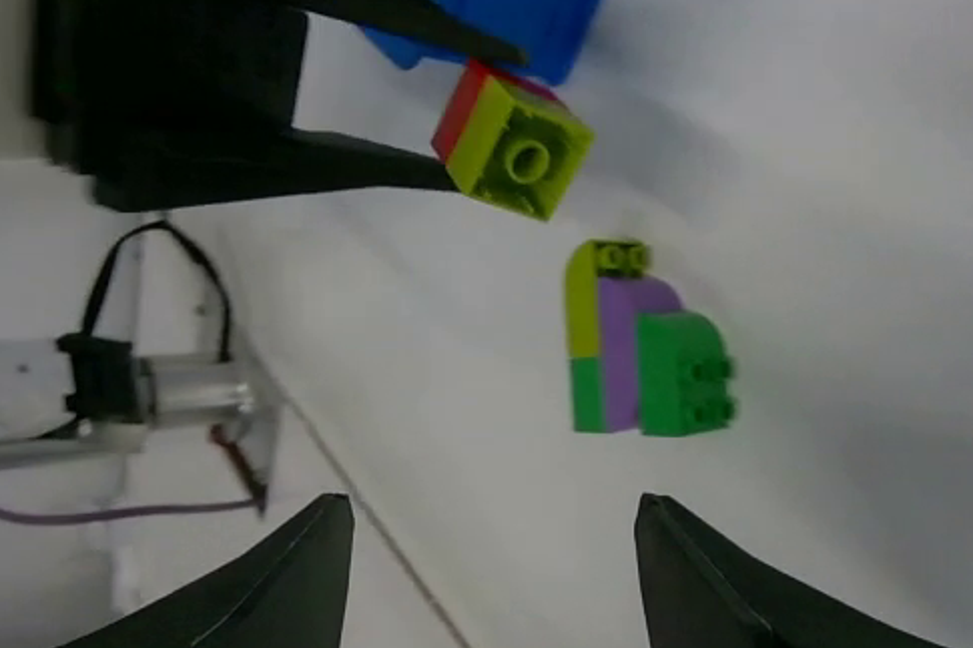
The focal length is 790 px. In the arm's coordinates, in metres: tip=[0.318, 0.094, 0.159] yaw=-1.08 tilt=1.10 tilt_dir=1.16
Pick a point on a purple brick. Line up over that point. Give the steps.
Purple brick: pixel (624, 297)
Where the gripper would land: (903, 433)
Gap right in the image ≈ -0.095 m
Gap up in the image ≈ 0.046 m
Image right, in the arm's axes = (cos(yaw), sin(yaw)) = (cos(-1.08), sin(-1.08)) = (0.471, -0.882)
Image up, in the arm's axes = (-sin(yaw), cos(yaw)) = (0.882, 0.471)
Move = gap right × image right + gap up × image up = -0.095 × (0.471, -0.882) + 0.046 × (0.882, 0.471) = (-0.004, 0.105) m
New position = tip + move = (0.318, 0.094) + (-0.004, 0.105) = (0.314, 0.199) m
Length of the move = √((-0.004)² + 0.105²) = 0.105 m
Already lined up (within 0.02 m)? 0.105 ≥ 0.02, so no
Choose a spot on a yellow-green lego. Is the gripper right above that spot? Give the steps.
Yellow-green lego: pixel (522, 147)
Where the gripper would land: (903, 433)
Gap right in the image ≈ -0.067 m
Gap up in the image ≈ 0.088 m
Image right, in the arm's axes = (cos(yaw), sin(yaw)) = (cos(-1.08), sin(-1.08)) = (0.471, -0.882)
Image up, in the arm's axes = (-sin(yaw), cos(yaw)) = (0.882, 0.471)
Move = gap right × image right + gap up × image up = -0.067 × (0.471, -0.882) + 0.088 × (0.882, 0.471) = (0.046, 0.101) m
New position = tip + move = (0.318, 0.094) + (0.046, 0.101) = (0.364, 0.195) m
Length of the move = √(0.046² + 0.101²) = 0.111 m
Lined up (within 0.02 m)? 0.111 ≥ 0.02, so no
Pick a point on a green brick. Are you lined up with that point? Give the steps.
Green brick: pixel (683, 360)
Where the gripper would land: (903, 433)
Gap right in the image ≈ -0.071 m
Gap up in the image ≈ 0.023 m
Image right, in the arm's axes = (cos(yaw), sin(yaw)) = (cos(-1.08), sin(-1.08)) = (0.471, -0.882)
Image up, in the arm's axes = (-sin(yaw), cos(yaw)) = (0.882, 0.471)
Move = gap right × image right + gap up × image up = -0.071 × (0.471, -0.882) + 0.023 × (0.882, 0.471) = (-0.013, 0.073) m
New position = tip + move = (0.318, 0.094) + (-0.013, 0.073) = (0.305, 0.167) m
Length of the move = √((-0.013)² + 0.073²) = 0.074 m
Lined up (within 0.02 m)? 0.074 ≥ 0.02, so no
